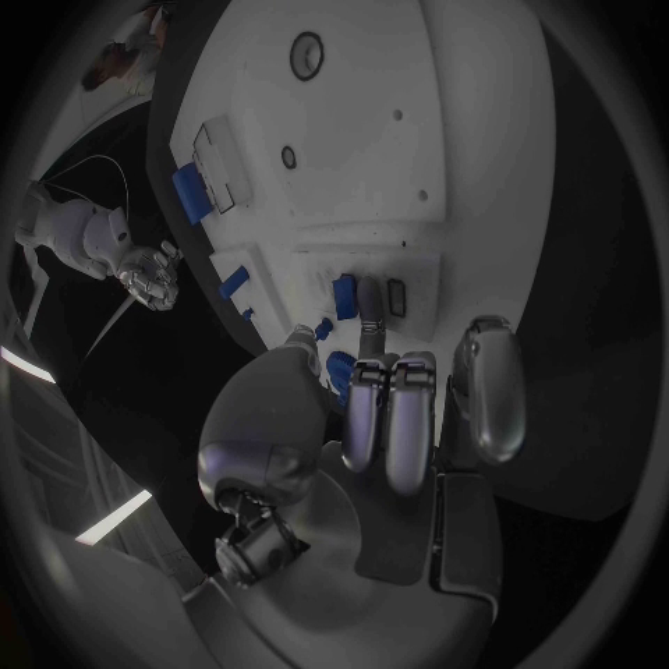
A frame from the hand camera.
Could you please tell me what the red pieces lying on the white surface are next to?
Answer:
The pieces on the white surface are actually blue rather than red, and they lie near the robot hand's fingers.
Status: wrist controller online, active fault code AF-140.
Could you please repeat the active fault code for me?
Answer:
The active fault code is AF-140.
Guess how far the board seen at (361, 126) is from the lens. Report lengths in cm.
Answer:
6.7
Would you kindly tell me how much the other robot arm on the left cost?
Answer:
I'm sorry, but I can't tell the price of that robot arm from the photo.
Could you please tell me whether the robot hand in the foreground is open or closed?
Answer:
Partly open
Measure the straight-line distance from the board seen at (361, 126) to the spot at (438, 233). Report lengths in cm.
Answer:
5.7
